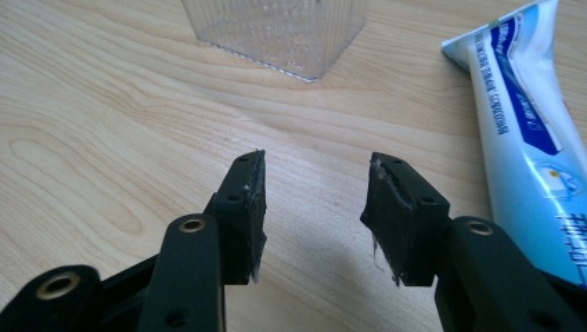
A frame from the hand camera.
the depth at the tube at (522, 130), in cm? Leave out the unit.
11.6
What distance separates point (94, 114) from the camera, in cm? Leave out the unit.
17.7
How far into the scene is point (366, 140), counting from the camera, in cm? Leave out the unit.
15.9
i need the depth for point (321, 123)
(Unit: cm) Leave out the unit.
16.6
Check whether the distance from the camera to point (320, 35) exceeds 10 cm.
Yes.
